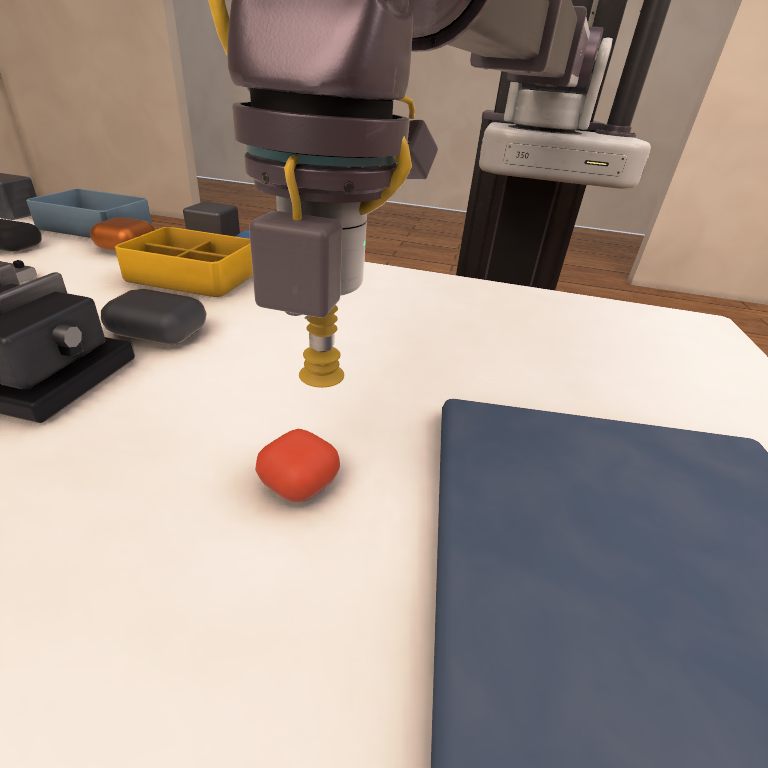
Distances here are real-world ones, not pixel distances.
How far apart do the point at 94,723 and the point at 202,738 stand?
1.70 inches

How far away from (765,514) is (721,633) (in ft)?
0.349

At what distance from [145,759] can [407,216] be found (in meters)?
4.202

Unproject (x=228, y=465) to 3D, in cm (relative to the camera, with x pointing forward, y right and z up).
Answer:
(30.1, -10.3, -5.4)

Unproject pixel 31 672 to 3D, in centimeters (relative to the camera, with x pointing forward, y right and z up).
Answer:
(19.2, -14.9, -12.2)

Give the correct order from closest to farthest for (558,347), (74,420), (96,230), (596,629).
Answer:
(596,629)
(74,420)
(558,347)
(96,230)

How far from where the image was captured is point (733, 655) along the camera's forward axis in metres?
0.203

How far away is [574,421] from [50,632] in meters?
0.334

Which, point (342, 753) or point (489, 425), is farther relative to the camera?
point (489, 425)

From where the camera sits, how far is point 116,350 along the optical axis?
14.85 inches

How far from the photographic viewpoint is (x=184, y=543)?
0.819 feet

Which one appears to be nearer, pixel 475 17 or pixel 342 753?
pixel 342 753

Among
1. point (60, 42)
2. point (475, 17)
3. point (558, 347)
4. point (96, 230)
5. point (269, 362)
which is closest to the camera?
point (475, 17)

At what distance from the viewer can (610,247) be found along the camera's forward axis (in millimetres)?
3683

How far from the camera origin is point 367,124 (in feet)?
0.525

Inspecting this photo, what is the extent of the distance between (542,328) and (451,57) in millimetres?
4241

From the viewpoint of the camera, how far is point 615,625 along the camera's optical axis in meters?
0.210

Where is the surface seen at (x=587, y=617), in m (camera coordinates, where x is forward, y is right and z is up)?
(0.212, 0.095, -0.109)

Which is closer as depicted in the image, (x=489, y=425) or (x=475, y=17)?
(x=475, y=17)

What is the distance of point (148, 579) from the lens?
0.757 ft

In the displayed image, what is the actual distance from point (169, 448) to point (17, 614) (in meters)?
0.120

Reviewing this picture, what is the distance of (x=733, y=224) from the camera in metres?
2.648

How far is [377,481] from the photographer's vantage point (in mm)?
300
